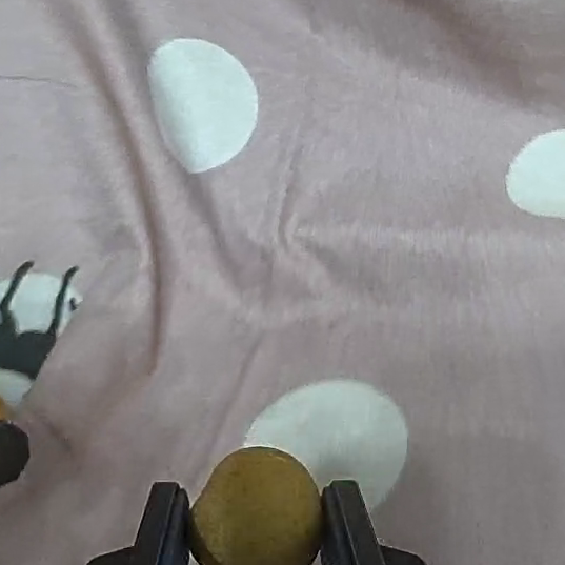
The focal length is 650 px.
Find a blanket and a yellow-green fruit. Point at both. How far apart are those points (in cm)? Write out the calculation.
Blanket: pixel (500, 69), depth ≈ 29.0 cm
Yellow-green fruit: pixel (255, 535), depth ≈ 10.9 cm
Difference across the image ≈ 20.8 cm
Depth difference = 29.0 − 10.9 = 18.1 cm
Distance = √(difference across the image² + depth difference²) = √(20.8² + 18.1²) = 27.6 cm
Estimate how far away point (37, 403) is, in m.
0.267
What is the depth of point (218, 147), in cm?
31.7
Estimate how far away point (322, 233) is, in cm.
30.9
